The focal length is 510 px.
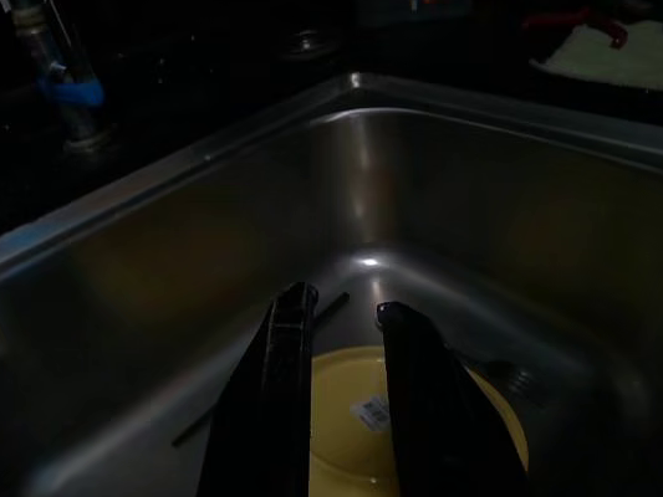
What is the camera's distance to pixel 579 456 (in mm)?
362

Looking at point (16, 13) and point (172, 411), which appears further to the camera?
point (172, 411)

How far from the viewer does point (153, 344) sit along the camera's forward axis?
1.379 ft

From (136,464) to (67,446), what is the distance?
56 mm

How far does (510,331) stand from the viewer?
450mm

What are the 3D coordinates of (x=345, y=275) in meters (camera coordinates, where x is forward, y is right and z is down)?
(0.521, 0.013, 0.027)

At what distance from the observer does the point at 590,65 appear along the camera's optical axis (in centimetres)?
36.0

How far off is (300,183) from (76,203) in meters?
0.190

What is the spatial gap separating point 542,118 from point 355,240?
211 mm

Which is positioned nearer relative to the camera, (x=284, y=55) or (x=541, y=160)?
(x=541, y=160)

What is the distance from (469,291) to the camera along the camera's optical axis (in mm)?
478

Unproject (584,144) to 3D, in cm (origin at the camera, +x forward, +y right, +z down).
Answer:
(34.9, 17.3, -7.2)

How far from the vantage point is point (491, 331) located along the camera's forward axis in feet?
1.494

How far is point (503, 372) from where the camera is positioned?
0.425m

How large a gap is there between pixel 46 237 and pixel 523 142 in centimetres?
35.1

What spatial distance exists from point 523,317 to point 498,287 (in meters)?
0.033

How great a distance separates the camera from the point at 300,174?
1.504ft

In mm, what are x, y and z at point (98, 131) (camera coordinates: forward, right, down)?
(395, -187, -95)

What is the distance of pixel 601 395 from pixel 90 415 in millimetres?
402

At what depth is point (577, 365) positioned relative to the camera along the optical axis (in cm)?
41.1
